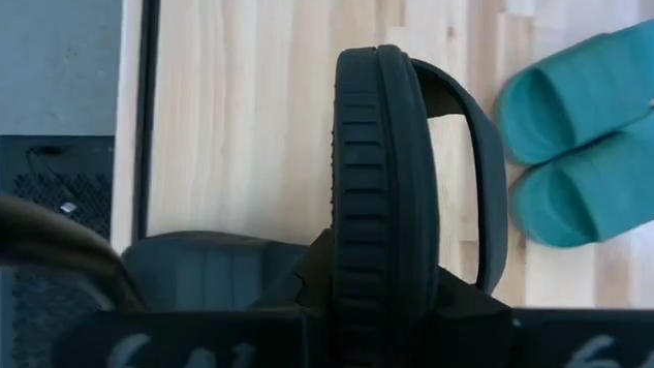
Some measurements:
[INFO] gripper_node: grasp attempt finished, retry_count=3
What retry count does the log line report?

The log line reports a retry count of 3.

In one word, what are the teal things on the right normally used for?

Walking

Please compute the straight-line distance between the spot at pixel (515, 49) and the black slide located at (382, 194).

414 millimeters

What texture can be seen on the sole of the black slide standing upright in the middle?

The sole has a row of short grooves running across it.

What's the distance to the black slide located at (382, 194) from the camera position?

66 millimeters

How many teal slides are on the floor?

Two

